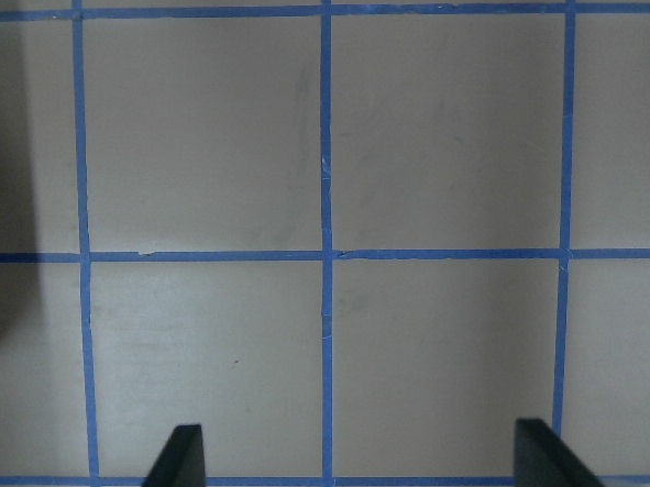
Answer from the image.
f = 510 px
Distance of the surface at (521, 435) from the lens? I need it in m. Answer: 0.139 meters
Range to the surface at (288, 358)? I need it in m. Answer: 0.522 meters
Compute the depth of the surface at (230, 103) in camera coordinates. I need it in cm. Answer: 50.3 centimeters
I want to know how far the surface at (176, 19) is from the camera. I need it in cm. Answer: 49.7 centimeters
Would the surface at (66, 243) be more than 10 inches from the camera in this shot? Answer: yes
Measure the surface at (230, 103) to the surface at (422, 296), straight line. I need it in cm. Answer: 27.1 centimeters
